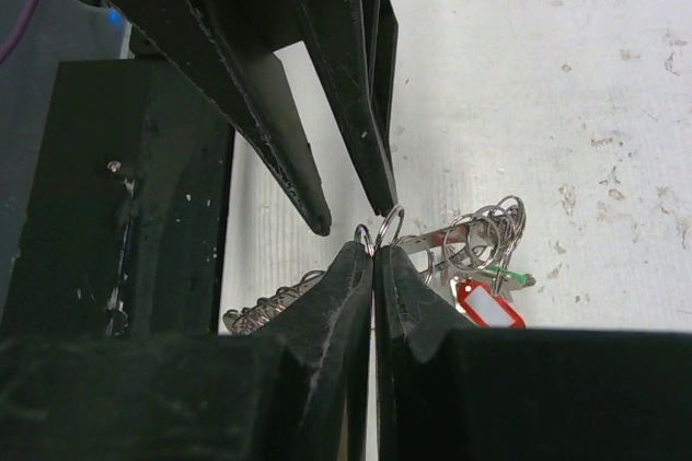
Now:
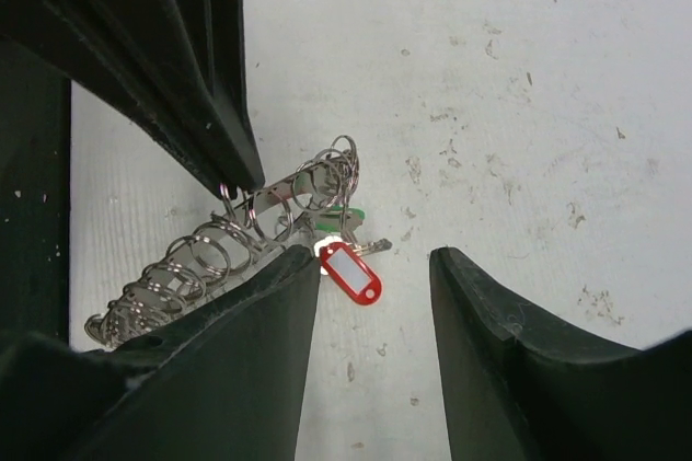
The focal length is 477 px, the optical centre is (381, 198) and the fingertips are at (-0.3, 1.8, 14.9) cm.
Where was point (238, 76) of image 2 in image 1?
[386, 92]
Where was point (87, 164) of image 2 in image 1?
[245, 174]
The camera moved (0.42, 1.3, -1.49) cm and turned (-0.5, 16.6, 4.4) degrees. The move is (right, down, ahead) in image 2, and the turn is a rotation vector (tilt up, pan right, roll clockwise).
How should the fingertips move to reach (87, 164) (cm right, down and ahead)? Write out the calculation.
In image 1: (245, 174)
Lens distortion: small
With the camera's turn undone = (245, 174) rotated by (0.5, -16.6, -4.4) degrees = (75, 184)
Parallax in y = 184 - 164 = 20 px
Pixels from centre = 184 - 198 = -14 px
Depth = (focal length * move down - pixels from centre * move ahead) / parallax = (477 * 1.3 - (-14) * (-1.49)) / 20 = (620.1 - 20.86) / 20 = 599.24 / 20 = 30.0 cm
Right of the camera ≈ -18.8 cm
Down from the camera ≈ -2.1 cm
From the fingertips = (right, down, depth) - fingertips = (-18.8, -2.1, 30.0) - (-0.3, 1.8, 14.9) = (-18.5, -3.9, 15.1) cm
Between the fingers? no
